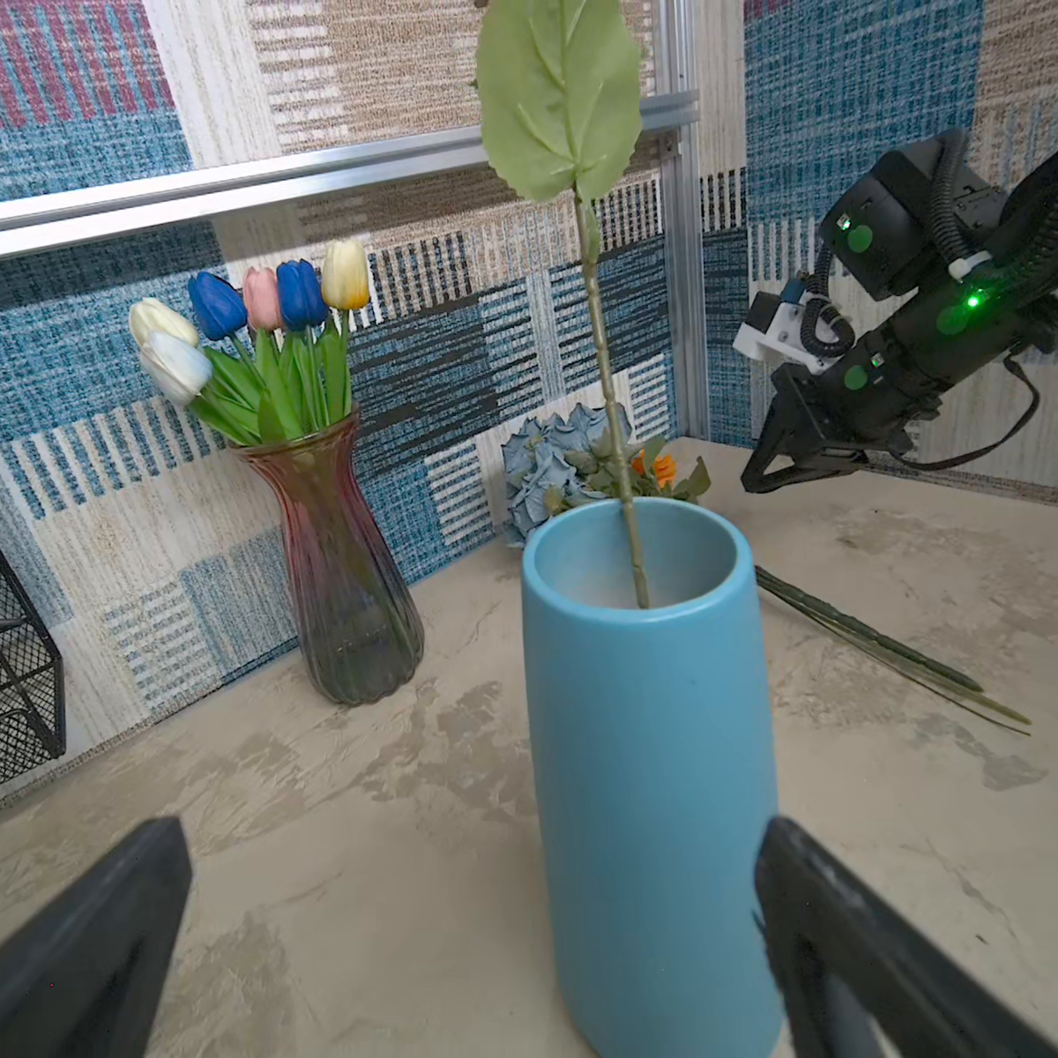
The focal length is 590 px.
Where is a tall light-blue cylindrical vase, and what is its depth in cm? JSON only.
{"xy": [648, 685], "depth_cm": 16.6}
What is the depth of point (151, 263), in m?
0.474
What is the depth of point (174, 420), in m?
0.509
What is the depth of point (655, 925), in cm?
19.6
